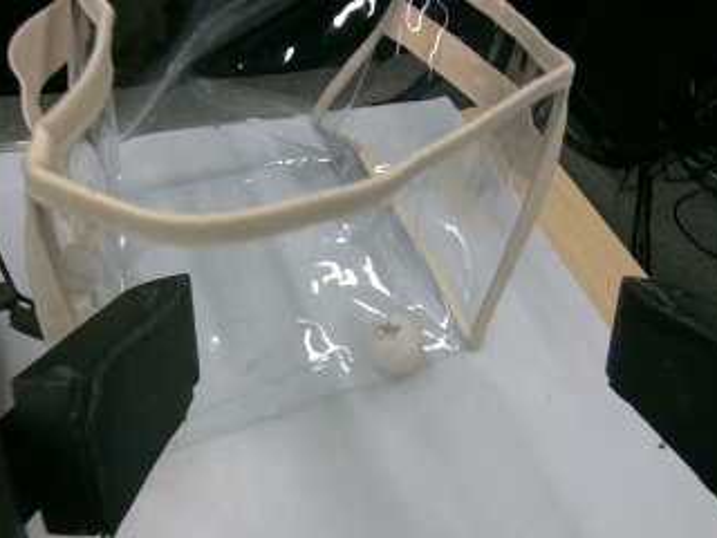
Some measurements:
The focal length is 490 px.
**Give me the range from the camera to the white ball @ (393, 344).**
31.7 cm

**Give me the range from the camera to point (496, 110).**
17.7 cm

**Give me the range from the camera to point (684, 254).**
134.6 cm

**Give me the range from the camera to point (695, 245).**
137.0 cm

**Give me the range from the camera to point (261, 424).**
30.2 cm

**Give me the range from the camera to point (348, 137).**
42.7 cm

